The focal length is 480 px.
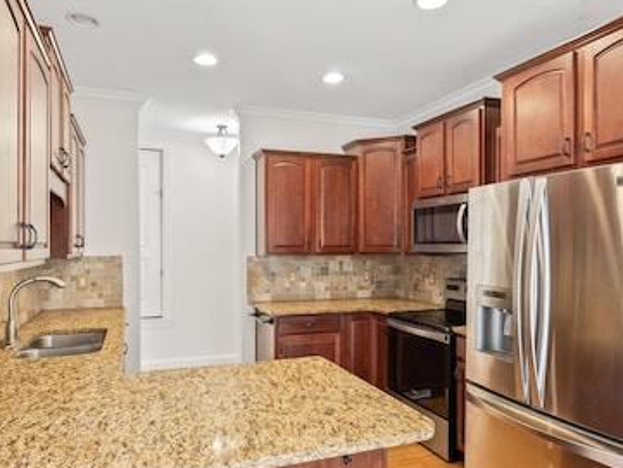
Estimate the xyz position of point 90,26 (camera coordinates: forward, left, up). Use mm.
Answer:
(2708, 1243, 1151)

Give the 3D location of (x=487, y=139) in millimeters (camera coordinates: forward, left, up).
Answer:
(3139, -1122, 597)

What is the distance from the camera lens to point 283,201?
13.4ft

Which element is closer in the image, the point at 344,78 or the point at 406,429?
the point at 406,429

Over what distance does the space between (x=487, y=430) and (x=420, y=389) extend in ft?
3.21

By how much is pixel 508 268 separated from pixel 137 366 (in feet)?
10.4

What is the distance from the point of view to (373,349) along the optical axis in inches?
151

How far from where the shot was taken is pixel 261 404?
134 centimetres

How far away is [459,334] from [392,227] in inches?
56.5

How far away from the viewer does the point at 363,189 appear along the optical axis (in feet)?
13.8

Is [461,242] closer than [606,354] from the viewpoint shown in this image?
No

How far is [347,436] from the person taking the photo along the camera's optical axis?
113 cm

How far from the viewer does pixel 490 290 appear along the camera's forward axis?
2315 mm

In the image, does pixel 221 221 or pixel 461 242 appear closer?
pixel 461 242

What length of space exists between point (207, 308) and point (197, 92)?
8.22 ft

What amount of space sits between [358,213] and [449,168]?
3.33 feet

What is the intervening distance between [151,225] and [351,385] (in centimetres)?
421

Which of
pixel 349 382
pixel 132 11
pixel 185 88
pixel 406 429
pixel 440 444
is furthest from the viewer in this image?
pixel 185 88

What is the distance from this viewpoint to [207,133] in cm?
526

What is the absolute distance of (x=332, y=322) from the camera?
12.5ft

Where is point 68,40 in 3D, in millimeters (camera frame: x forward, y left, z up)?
(2891, 1465, 1150)

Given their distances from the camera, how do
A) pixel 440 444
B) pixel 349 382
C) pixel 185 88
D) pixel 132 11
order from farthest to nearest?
pixel 185 88, pixel 440 444, pixel 132 11, pixel 349 382

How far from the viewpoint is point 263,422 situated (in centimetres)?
121
